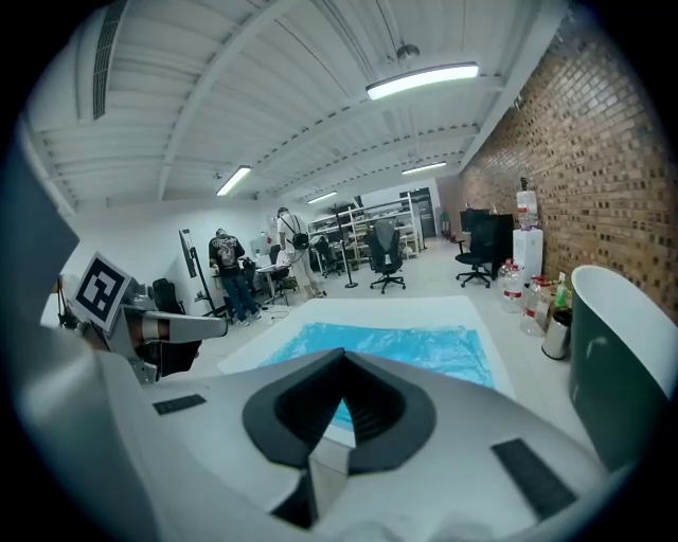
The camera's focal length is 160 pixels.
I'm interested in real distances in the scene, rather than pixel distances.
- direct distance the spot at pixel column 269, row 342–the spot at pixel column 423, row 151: 4.6 m
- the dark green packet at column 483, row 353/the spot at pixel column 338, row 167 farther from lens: not in view
